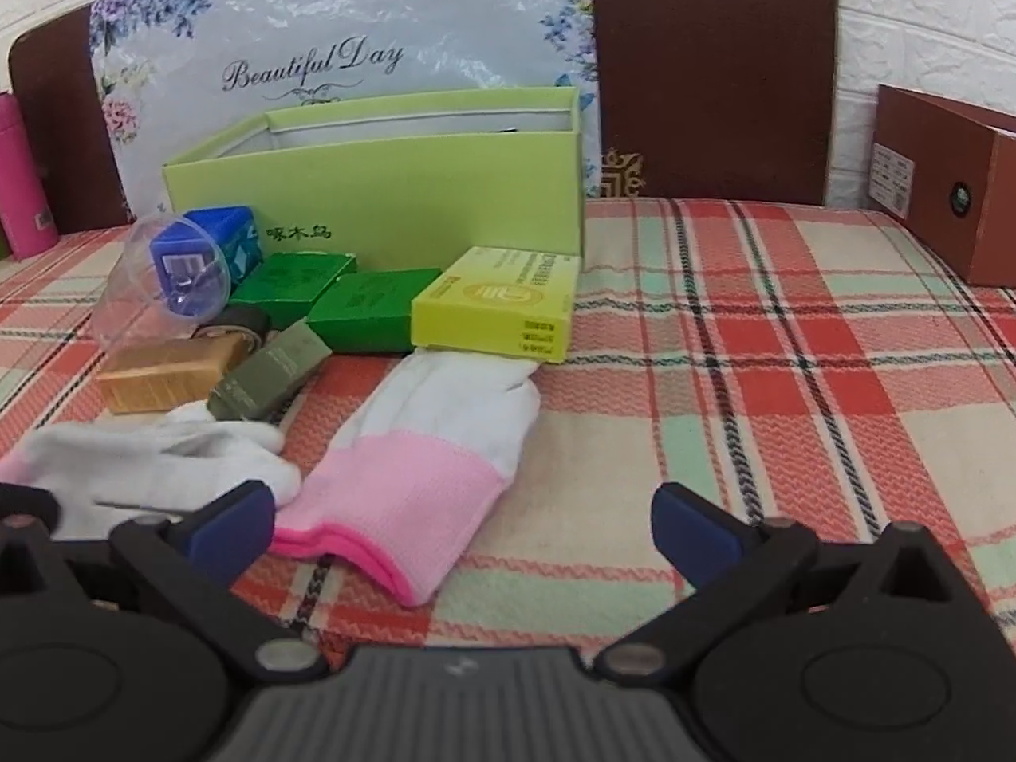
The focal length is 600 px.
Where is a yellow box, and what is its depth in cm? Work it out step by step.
Pixel: (498, 302)
Opposite edges: (419, 293), (573, 311)
Size in the image = √((573 − 419)² + (311 − 293)²) = 155 px
Actual size ≈ 6.8 cm
Depth = focal length × actual size / size in the image = 600 × 6.8 / 155 = 26.3 cm
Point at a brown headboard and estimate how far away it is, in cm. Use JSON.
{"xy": [705, 56], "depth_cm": 40.9}
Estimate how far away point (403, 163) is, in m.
0.334
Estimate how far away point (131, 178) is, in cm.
54.9
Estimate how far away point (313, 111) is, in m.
0.483
